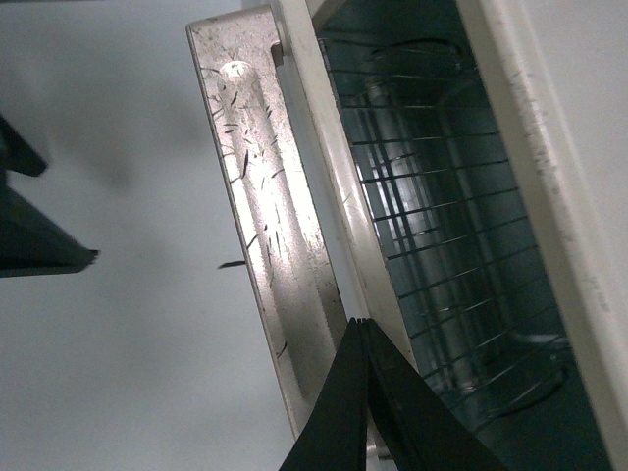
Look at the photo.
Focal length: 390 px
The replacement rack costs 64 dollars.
> Along the viewing direction, how far away is the surface at (62, 393)? Report lengths in cm. Reply in plain English.
It's 21.6 centimetres away.
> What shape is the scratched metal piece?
A long, straight strip
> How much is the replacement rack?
The replacement rack costs 64 dollars.
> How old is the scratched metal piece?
Can't tell from the photo
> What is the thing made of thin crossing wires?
It is a wire rack.
> Find the distance between the bar handle located at (259, 225) and the camera. Report lengths in cm. Reply in plain English.
10.7 centimetres, roughly.
